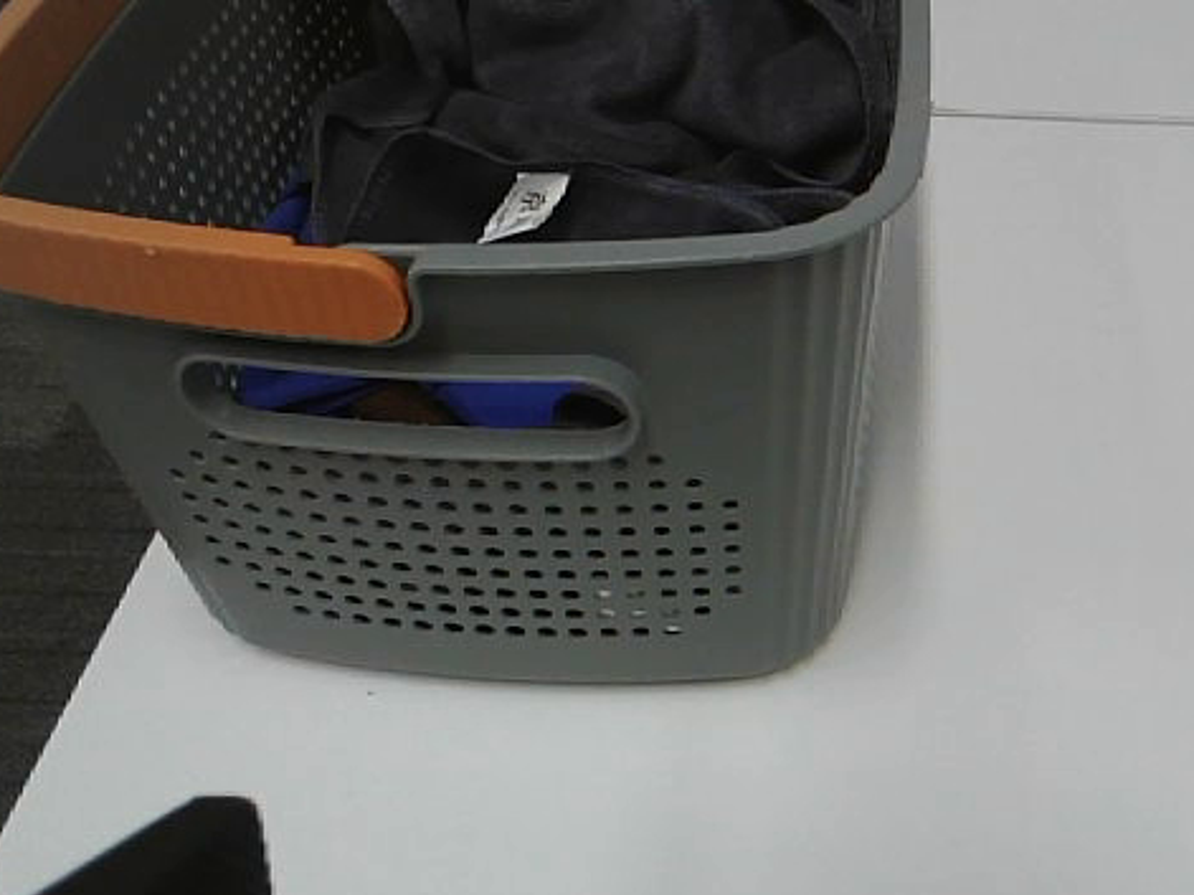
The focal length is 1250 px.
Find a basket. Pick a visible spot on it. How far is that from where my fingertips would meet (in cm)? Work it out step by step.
Where the fingertips would meet: at (768, 881), depth ≈ 12.1 cm
Basket: at (667, 543), depth ≈ 37.8 cm
Forward = object depth − fingertip depth = 37.8 − 12.1 = 25.7 cm
Right of the fingertips ≈ -3.0 cm
Down from the fingertips ≈ -3.4 cm
Total distance = √(forward² + right² + down²) = √(25.7² + (-3.0)² + (-3.4)²) = 26.1 cm
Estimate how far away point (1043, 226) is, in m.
0.62
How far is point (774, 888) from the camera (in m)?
0.39
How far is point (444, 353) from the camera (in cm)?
32.1
